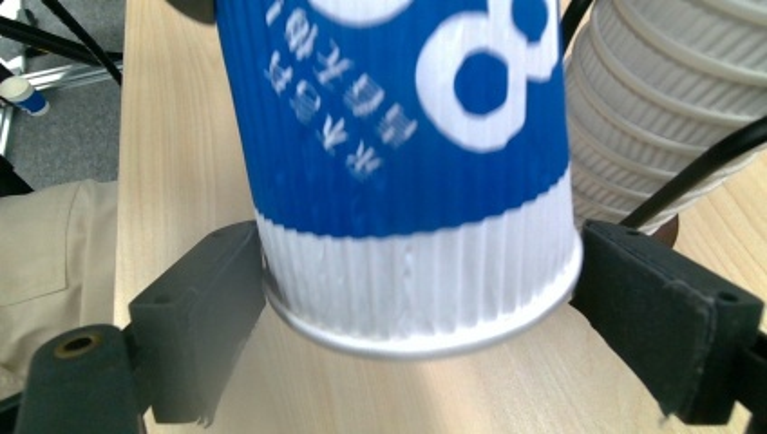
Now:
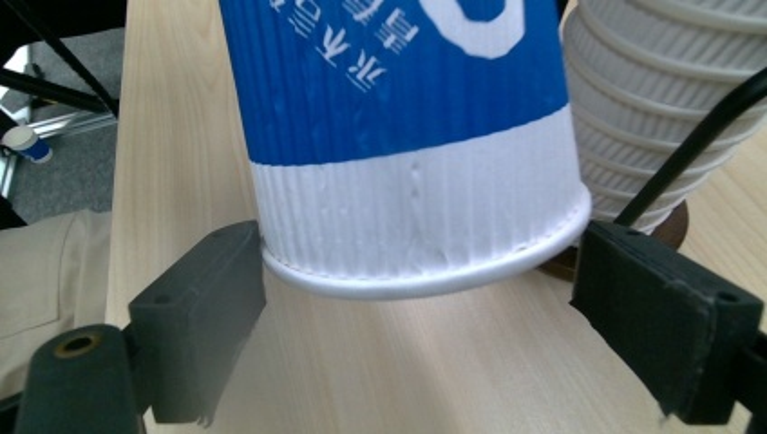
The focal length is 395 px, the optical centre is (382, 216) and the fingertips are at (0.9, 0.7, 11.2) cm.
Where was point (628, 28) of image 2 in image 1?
[635, 62]
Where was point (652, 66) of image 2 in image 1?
[654, 101]
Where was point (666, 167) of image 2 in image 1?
[661, 193]
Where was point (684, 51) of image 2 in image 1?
[686, 93]
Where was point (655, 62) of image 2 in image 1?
[658, 99]
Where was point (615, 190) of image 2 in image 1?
[609, 207]
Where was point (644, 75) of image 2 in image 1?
[646, 108]
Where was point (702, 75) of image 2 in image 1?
[701, 116]
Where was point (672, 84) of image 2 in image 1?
[671, 120]
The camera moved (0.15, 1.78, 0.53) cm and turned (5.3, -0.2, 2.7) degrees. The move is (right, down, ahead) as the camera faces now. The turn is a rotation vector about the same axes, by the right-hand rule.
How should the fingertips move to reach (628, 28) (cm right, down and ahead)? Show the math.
Match in image 1: (635, 62)
Lens distortion: small
With the camera's turn undone = (635, 62) rotated by (-5.3, 0.2, -2.7) degrees = (622, 91)
Shift in y = 91 − 28 = 63 px
Pixels from centre = 91 − 216 = -125 px
Depth = (focal length × move down − pixels from centre × move ahead) ÷ shift = (395 × 1.78 − (-125) × 0.53) ÷ 63 = (703.1 − (-66.25)) ÷ 63 = 769.35 ÷ 63 = 12.2 cm
Right of the camera = (x − centre x) × depth ÷ focal length = (628 − 382) × 12.2 ÷ 395 = 7.6 cm
Down from the camera = (y − centre y) × depth ÷ focal length = (28 − 216) × 12.2 ÷ 395 = -5.8 cm
From the fingertips = (right, down, depth) − fingertips = (7.6, -5.8, 12.2) − (0.9, 0.7, 11.2) = (6.7, -6.5, 1.0) cm
Between the fingers? no
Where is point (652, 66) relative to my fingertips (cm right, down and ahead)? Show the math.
Match in image 1: (654, 101)
Lens distortion: small
With the camera's turn undone = (654, 101) rotated by (-5.3, 0.2, -2.7) degrees = (645, 127)
Shift in y = 127 − 66 = 61 px
Pixels from centre = 127 − 216 = -89 px
Depth = (focal length × move down − pixels from centre × move ahead) ÷ shift = (395 × 1.78 − (-89) × 0.53) ÷ 61 = (703.1 − (-47.17)) ÷ 61 = 750.27 ÷ 61 = 12.3 cm
Right of the camera ≈ 8.5 cm
Down from the camera ≈ -4.8 cm
From the fingertips = (right, down, depth) − fingertips = (8.5, -4.8, 12.3) − (0.9, 0.7, 11.2) = (7.6, -5.5, 1.1) cm
Between the fingers? no
